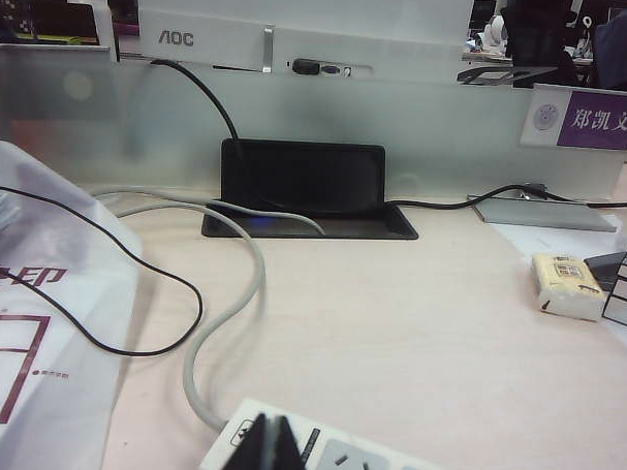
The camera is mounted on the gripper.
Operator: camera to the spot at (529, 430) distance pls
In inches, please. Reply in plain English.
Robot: The range from the camera to the spot at (529, 430) is 12.5 inches.
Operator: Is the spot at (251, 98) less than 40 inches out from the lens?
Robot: yep
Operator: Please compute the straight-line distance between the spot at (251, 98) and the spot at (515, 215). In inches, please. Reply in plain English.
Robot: distance from the spot at (251, 98) to the spot at (515, 215) is roughly 15.6 inches
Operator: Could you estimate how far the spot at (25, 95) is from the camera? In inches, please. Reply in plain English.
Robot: The range from the camera to the spot at (25, 95) is 23.0 inches.
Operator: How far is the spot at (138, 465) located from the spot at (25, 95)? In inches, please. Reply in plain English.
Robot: Measured point to point, the spot at (138, 465) and the spot at (25, 95) are 19.9 inches apart.
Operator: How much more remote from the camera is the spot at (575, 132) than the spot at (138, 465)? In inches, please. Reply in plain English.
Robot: The spot at (575, 132) is farther from the camera than the spot at (138, 465) by 16.4 inches.
